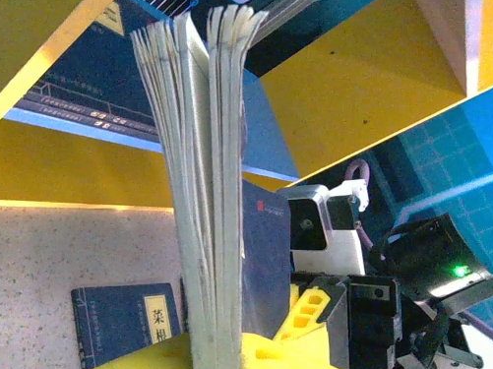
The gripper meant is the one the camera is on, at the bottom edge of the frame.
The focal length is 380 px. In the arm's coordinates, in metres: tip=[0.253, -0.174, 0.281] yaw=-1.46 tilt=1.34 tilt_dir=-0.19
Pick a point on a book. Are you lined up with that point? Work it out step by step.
Book: pixel (194, 82)
Where the gripper would land, going straight down: left of the picture
Gap right in the picture: about -0.047 m (measured in the arm's xy plane; from this camera angle, the point appears right of the landing spot)
Gap up in the picture: about 0.026 m
Picture right, in the arm's axes = (cos(yaw), sin(yaw)) = (cos(-1.46), sin(-1.46)) = (0.111, -0.994)
Picture up, in the arm's axes = (-sin(yaw), cos(yaw)) = (0.994, 0.111)
Move = gap right * picture right + gap up * picture up = -0.047 * (0.111, -0.994) + 0.026 * (0.994, 0.111) = (0.021, 0.050) m
New position = tip + move = (0.253, -0.174) + (0.021, 0.050) = (0.274, -0.124) m
Length of the move = sqrt(0.021^2 + 0.050^2) = 0.054 m
Lined up (within 0.02 m)? 0.054 >= 0.02, so no
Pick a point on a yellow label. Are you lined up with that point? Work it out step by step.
Yellow label: pixel (158, 322)
Where the gripper would land, going straight down: left of the picture
Gap right in the picture: about 0.206 m
Gap up in the picture: about 0.162 m
Picture right, in the arm's axes = (cos(yaw), sin(yaw)) = (cos(-1.46), sin(-1.46)) = (0.111, -0.994)
Picture up, in the arm's axes = (-sin(yaw), cos(yaw)) = (0.994, 0.111)
Move = gap right * picture right + gap up * picture up = 0.206 * (0.111, -0.994) + 0.162 * (0.994, 0.111) = (0.184, -0.187) m
New position = tip + move = (0.253, -0.174) + (0.184, -0.187) = (0.437, -0.361) m
Length of the move = sqrt(0.184^2 + (-0.187)^2) = 0.262 m
Lined up (within 0.02 m)? 0.262 >= 0.02, so no
